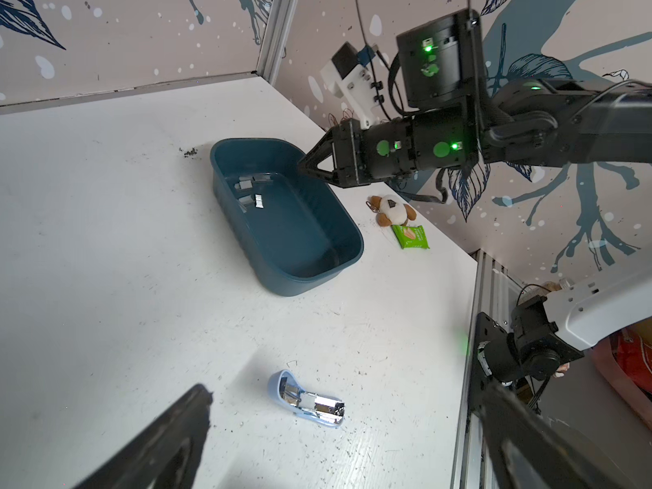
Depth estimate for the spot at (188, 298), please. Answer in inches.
13.2 inches
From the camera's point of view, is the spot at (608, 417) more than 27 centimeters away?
yes
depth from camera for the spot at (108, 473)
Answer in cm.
6.5 centimeters
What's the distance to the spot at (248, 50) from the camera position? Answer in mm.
674 millimeters
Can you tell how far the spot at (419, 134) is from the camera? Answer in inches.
10.5 inches
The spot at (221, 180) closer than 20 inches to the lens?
yes
